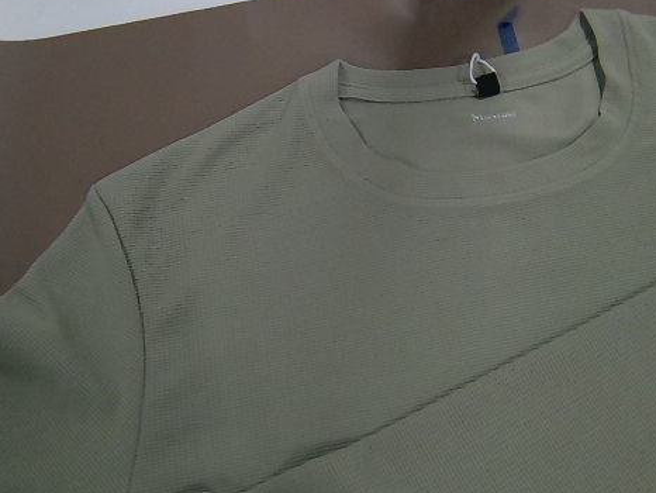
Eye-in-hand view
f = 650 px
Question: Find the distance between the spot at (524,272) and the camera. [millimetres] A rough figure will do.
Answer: 361

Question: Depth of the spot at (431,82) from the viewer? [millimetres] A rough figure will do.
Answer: 411

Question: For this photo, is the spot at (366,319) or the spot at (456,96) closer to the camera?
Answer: spot at (366,319)

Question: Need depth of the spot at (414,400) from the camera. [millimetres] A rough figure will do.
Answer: 334

